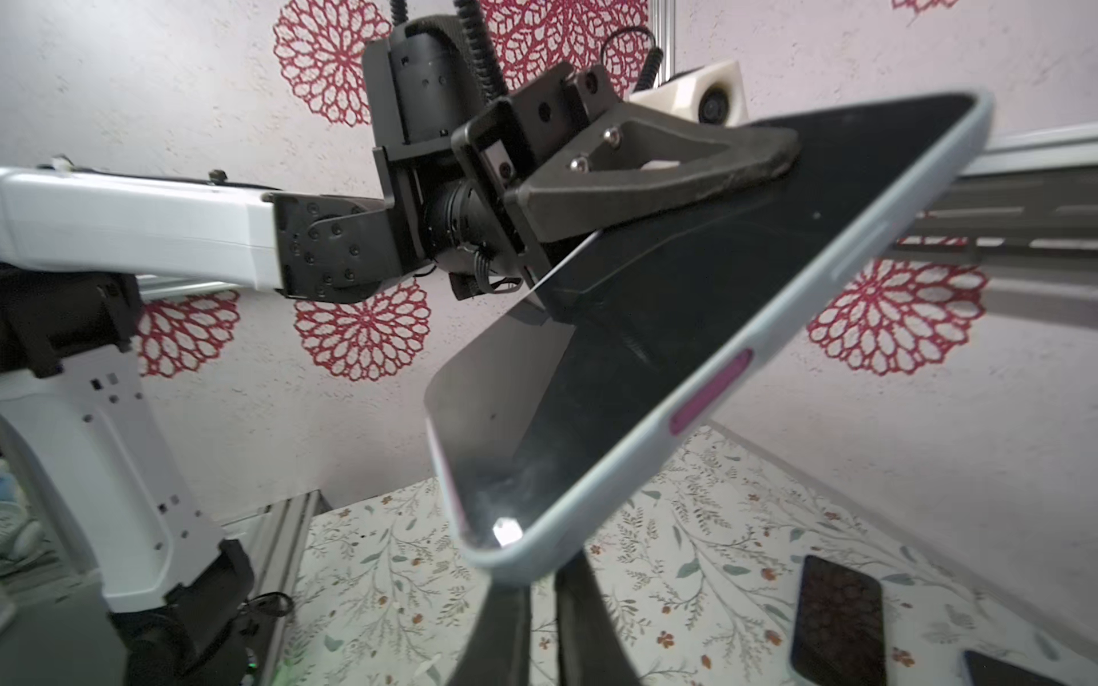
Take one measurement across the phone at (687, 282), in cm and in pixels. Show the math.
True span ~ 14.4 cm
Opposite edges: (450, 517), (871, 102)
Span in pixels = sqrt((871 - 450)**2 + (517 - 102)**2) = 591 px
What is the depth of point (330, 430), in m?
0.669
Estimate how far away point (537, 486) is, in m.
0.070
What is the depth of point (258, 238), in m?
0.215
